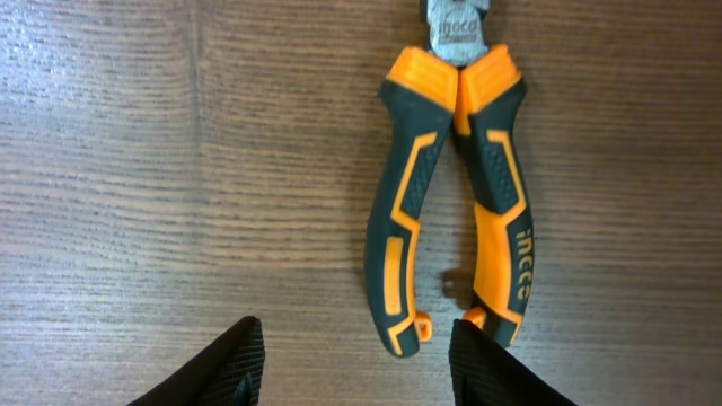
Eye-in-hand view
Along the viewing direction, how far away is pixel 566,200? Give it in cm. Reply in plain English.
In this image, the depth of pixel 566,200 is roughly 13.6cm.
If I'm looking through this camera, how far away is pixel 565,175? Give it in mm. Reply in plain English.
The range from the camera to pixel 565,175 is 133mm.
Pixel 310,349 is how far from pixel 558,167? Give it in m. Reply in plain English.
The direct distance between pixel 558,167 and pixel 310,349 works out to 0.119m.
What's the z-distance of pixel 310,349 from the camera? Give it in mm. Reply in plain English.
From the lens, pixel 310,349 is about 149mm away.
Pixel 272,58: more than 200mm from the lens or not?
no
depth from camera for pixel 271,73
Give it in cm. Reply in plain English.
Relative to the camera, pixel 271,73 sits at a depth of 11.4cm.
